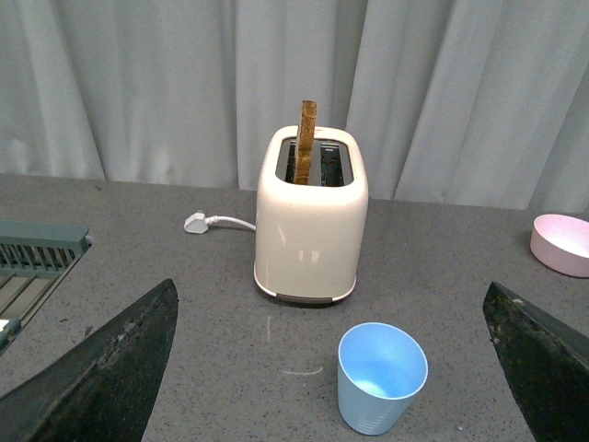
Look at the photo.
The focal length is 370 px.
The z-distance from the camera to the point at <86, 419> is 0.063 meters.
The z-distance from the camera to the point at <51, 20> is 0.572 meters.
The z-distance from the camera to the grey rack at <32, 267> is 0.588 meters.
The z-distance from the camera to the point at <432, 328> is 0.457 meters.
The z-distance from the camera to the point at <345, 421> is 0.357 meters.
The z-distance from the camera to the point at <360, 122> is 0.625 meters.
